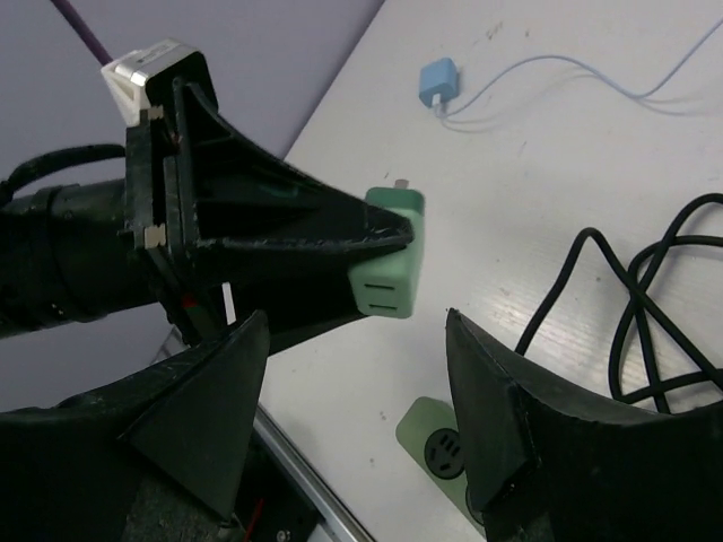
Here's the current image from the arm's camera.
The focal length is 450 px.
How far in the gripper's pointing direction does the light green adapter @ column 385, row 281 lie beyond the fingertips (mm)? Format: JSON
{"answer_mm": 26}
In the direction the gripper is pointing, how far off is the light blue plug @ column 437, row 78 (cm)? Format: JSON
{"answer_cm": 42.2}
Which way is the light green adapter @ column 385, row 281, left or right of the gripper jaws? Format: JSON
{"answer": "right"}
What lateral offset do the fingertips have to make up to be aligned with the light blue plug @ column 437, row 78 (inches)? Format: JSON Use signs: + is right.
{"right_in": 3.2}
